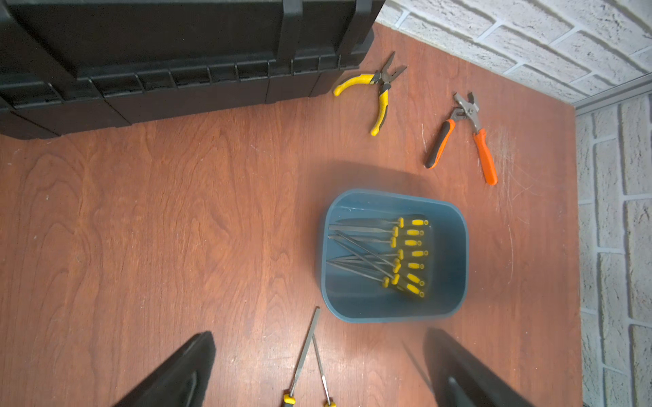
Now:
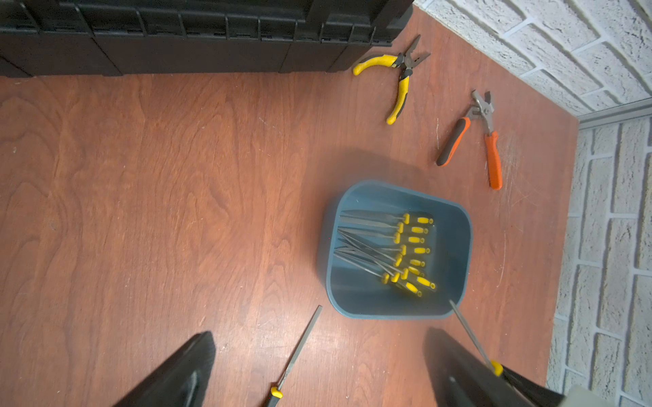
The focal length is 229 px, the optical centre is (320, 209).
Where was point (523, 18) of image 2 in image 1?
[492, 22]
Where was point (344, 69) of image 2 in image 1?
[324, 92]
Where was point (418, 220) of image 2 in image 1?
[412, 222]
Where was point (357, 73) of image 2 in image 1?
[337, 94]
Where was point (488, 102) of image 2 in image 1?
[471, 102]
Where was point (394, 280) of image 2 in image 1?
[394, 282]
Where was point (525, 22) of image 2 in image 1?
[495, 25]
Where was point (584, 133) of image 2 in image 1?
[583, 118]
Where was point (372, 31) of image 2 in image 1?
[338, 59]
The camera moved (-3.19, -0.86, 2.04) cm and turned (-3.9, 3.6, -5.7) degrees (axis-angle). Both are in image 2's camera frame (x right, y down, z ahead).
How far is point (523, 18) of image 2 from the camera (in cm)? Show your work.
Match in image 1: (492, 22)
Lens distortion: small, but non-square pixels can throw off triangulation
Estimated depth ~ 41.6 cm
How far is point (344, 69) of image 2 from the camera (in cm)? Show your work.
Match in image 1: (324, 92)
Lens distortion: small, but non-square pixels can throw off triangulation
Estimated depth ~ 33.2 cm
